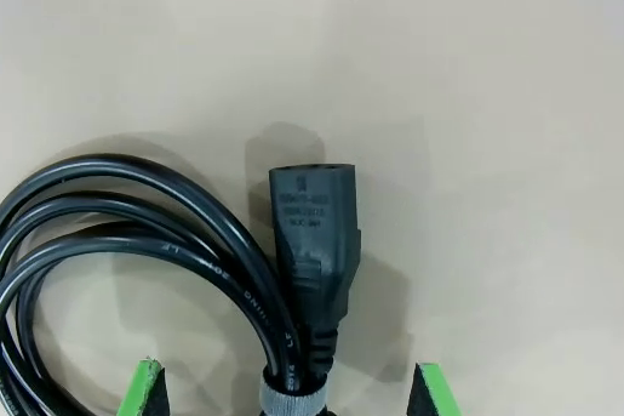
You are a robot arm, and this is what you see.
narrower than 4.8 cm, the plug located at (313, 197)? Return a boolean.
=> True
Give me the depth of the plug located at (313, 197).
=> Approx. 11.0 cm
